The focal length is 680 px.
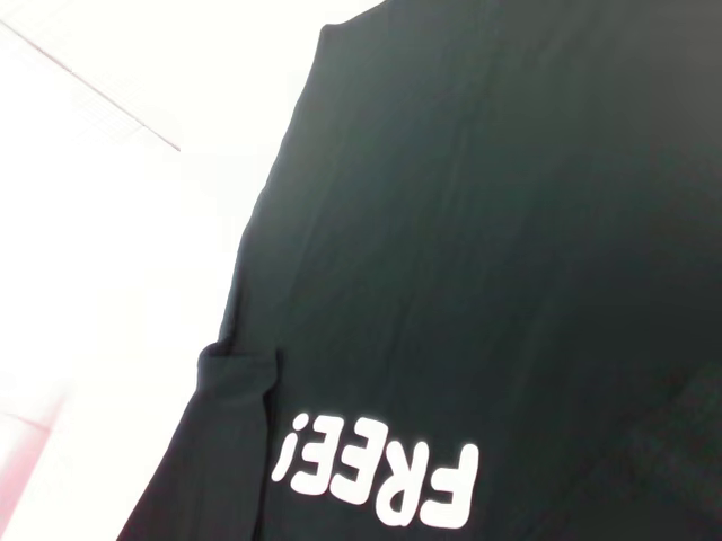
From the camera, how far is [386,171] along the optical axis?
1.897ft

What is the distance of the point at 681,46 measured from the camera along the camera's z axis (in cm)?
43.4

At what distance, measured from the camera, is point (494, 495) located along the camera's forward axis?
0.369m

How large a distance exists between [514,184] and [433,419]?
17.1cm

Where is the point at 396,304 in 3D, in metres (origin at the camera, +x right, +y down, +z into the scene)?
(0.021, 0.023, 0.489)

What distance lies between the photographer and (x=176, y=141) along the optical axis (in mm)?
921

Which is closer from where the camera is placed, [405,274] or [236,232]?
[405,274]

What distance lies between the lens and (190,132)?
92.0 centimetres

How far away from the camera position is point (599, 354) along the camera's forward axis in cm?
36.7

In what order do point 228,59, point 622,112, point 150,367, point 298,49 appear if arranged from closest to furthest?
point 622,112, point 150,367, point 298,49, point 228,59

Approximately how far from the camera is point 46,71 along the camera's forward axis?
80.1 centimetres

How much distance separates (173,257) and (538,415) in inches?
20.44

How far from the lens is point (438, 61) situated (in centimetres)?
60.8

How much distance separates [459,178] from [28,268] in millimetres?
538

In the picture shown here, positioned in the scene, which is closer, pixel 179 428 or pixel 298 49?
pixel 179 428

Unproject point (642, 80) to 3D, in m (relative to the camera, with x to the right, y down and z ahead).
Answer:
(0.176, -0.123, 0.442)

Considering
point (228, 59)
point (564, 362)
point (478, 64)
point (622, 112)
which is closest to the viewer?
point (564, 362)

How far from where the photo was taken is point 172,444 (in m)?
0.582

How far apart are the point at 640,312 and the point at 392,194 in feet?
0.806

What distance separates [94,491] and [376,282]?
351 millimetres

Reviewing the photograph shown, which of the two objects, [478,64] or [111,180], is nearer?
[478,64]

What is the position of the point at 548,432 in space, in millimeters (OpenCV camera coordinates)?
(96, 85, 365)

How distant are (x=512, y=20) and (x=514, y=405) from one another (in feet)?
1.096
